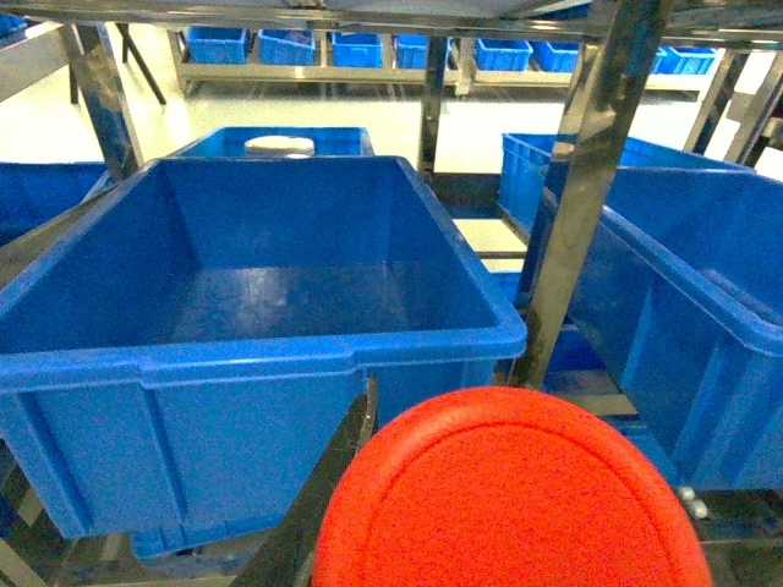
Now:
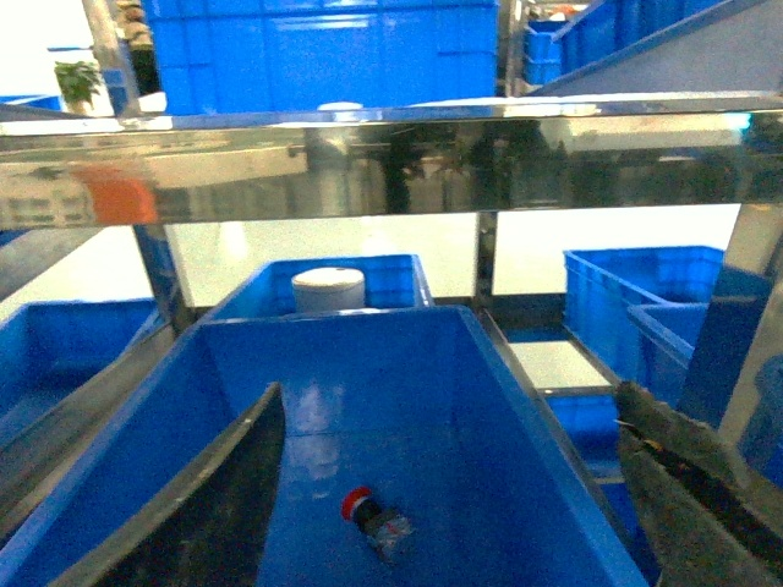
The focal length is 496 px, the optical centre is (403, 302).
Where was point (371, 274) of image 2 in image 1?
[321, 144]
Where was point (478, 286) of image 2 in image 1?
[422, 165]
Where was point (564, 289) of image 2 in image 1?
[500, 169]
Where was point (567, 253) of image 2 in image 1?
[505, 135]
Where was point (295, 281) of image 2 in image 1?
[248, 144]
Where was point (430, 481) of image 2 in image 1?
[366, 300]
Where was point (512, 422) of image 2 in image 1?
[430, 225]
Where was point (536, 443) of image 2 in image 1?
[445, 230]
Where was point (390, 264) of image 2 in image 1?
[340, 136]
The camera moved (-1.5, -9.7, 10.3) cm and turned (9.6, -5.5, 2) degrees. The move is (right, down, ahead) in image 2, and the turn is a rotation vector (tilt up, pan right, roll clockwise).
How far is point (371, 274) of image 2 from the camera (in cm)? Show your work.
In image 1: (321, 144)
Lens distortion: small
Without the rotation = (321, 144) rotated by (-9.6, 5.5, -2) degrees = (368, 235)
Disparity in y = 235 - 274 = -39 px
Pixels from centre = 235 - 302 = -67 px
Depth = (focal length · move down - pixels from centre · move ahead) / disparity = (496 · (-9.7) - (-67) · 10.3) / (-39) = (-4811.2 - (-690.1)) / (-39) = -4121.1 / (-39) = 105.7 cm
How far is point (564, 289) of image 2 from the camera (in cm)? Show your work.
In image 1: (500, 169)
Lens distortion: small
Without the rotation = (500, 169) rotated by (-9.6, 5.5, -2) degrees = (544, 249)
Disparity in y = 249 - 289 = -40 px
Pixels from centre = 249 - 302 = -53 px
Depth = (focal length · move down - pixels from centre · move ahead) / disparity = (496 · (-9.7) - (-53) · 10.3) / (-40) = (-4811.2 - (-545.9)) / (-40) = -4265.3 / (-40) = 106.6 cm
